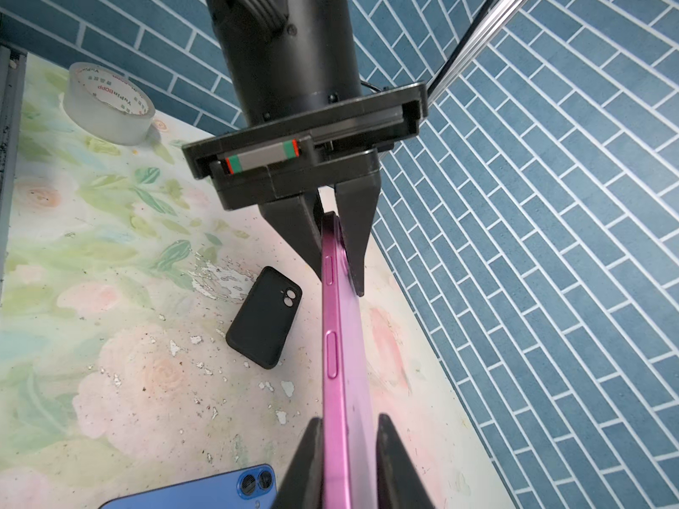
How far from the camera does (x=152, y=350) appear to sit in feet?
0.952

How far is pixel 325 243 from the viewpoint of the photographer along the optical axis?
14.4cm

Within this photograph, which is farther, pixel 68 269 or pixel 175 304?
pixel 175 304

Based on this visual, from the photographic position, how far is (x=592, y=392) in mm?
515

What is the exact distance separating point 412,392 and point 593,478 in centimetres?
35.0

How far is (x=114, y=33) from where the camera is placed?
46.4cm

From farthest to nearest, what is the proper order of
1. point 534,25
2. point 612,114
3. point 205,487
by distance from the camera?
1. point 534,25
2. point 612,114
3. point 205,487

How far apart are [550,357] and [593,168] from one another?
0.358m

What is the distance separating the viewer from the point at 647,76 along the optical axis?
520 mm

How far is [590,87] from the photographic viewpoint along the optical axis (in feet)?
1.879

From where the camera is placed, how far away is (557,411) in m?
0.543

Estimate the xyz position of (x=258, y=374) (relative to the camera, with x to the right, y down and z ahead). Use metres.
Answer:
(-0.100, 0.140, 0.354)

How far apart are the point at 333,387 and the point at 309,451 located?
0.062 feet

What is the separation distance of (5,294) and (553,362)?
792 millimetres

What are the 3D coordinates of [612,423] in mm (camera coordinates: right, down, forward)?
(492, 286, 493)

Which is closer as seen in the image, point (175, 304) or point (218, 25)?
point (218, 25)

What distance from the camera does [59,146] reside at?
1.160 ft
